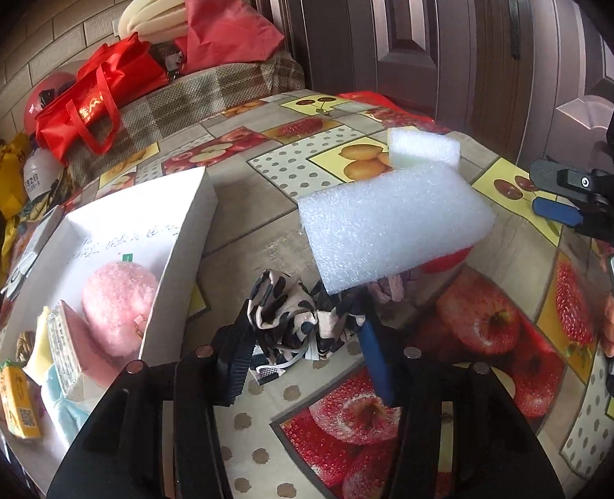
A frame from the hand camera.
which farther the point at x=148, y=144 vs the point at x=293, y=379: The point at x=148, y=144.
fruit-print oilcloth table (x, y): x=389, y=445
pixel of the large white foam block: x=389, y=224
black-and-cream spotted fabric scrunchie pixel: x=298, y=323
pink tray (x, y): Not in the image.
